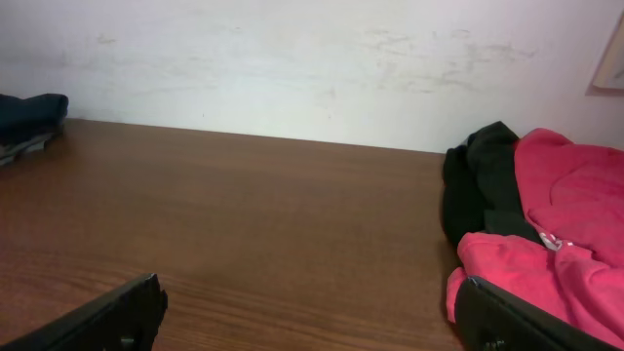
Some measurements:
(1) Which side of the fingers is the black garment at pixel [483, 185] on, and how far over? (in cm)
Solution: 24.4 centimeters to the right
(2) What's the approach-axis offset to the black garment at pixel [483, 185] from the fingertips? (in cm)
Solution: 33.0 centimeters
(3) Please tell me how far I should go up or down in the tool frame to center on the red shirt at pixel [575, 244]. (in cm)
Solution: 12.4 centimeters down
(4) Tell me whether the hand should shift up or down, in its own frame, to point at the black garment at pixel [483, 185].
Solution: down
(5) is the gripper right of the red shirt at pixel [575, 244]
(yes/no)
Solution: no
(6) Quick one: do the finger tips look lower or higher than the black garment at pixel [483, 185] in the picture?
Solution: lower
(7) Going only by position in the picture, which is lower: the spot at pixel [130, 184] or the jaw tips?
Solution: the jaw tips
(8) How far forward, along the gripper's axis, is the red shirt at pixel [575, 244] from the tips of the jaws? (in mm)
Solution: 190 millimeters
